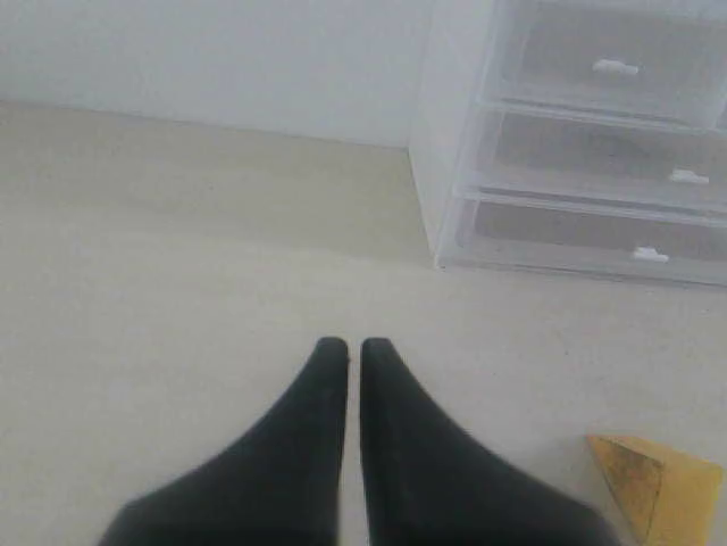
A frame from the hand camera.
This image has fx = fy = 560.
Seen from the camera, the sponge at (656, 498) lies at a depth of 28.2 cm.
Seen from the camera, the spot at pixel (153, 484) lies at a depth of 28.7 cm.
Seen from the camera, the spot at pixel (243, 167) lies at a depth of 59.3 cm.
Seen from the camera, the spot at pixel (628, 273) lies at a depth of 49.7 cm.
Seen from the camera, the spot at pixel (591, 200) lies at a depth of 46.2 cm.
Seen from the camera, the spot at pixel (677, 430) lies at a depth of 36.1 cm.
